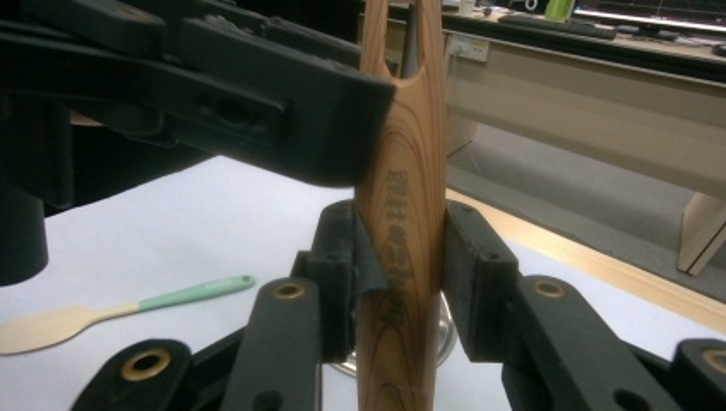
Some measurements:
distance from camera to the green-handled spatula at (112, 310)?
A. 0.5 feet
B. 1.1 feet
B.

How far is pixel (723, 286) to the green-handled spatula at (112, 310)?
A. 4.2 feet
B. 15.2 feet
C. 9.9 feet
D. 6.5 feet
D.

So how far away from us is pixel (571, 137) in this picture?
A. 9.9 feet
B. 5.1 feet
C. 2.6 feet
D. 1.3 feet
B.

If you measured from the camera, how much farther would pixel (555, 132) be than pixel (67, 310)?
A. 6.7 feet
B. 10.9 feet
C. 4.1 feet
C.

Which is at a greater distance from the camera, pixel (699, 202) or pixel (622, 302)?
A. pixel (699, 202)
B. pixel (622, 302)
A.

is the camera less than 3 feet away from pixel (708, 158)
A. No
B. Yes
A.

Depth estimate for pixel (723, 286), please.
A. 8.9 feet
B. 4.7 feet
B.

